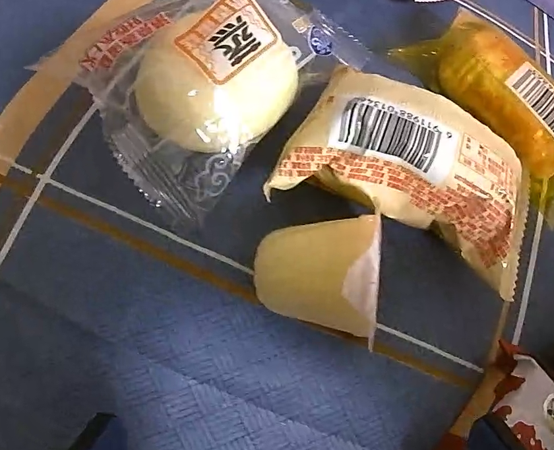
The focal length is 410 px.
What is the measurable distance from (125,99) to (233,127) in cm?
3.7

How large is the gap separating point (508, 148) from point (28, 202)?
180mm

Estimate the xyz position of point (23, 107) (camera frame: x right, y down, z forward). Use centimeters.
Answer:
(-11.5, -5.9, 15.4)

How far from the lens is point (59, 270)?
5.15 inches

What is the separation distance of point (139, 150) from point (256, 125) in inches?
1.55

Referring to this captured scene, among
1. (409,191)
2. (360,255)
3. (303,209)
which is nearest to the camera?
(360,255)

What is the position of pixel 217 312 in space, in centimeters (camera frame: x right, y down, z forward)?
(-2.0, 2.9, 13.3)

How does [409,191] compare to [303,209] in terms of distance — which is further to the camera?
[303,209]

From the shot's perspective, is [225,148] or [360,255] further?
[225,148]

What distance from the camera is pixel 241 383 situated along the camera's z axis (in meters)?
0.125

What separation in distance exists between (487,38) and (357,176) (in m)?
0.103

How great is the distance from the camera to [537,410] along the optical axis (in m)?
0.109

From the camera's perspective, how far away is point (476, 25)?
158 mm

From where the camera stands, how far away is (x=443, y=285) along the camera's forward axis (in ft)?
0.482

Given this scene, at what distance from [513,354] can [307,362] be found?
0.079 meters

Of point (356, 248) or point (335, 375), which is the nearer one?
point (356, 248)

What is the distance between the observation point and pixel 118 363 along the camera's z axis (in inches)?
4.81

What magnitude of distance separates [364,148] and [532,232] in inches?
4.15

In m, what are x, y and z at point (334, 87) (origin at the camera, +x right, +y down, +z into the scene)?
(0.019, -0.048, 0.133)

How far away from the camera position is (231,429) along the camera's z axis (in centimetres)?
11.9

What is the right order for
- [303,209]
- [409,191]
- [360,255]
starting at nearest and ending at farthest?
[360,255], [409,191], [303,209]

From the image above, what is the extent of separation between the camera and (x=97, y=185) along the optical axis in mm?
144

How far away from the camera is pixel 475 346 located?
140 mm
